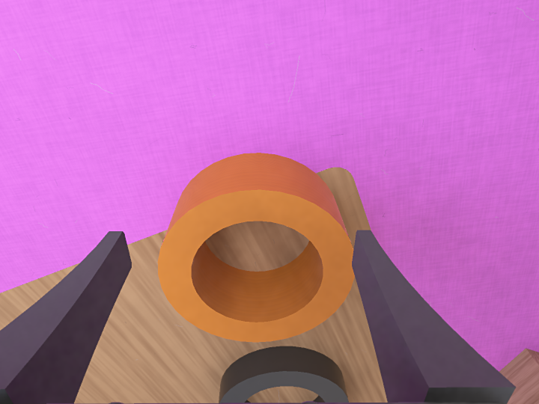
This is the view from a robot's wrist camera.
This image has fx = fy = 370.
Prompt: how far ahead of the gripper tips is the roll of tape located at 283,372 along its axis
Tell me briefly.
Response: Roughly 8.0 cm ahead of the tips.

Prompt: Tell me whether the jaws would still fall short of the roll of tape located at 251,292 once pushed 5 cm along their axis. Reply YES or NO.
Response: YES

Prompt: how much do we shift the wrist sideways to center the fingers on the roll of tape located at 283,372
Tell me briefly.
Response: About 2.2 cm right, I think.

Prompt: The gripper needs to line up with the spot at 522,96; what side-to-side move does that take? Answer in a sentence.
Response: My estimate is 15.7 cm right.

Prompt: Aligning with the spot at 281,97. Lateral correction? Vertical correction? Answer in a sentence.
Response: I'd say 1.7 cm right and 2.6 cm up.

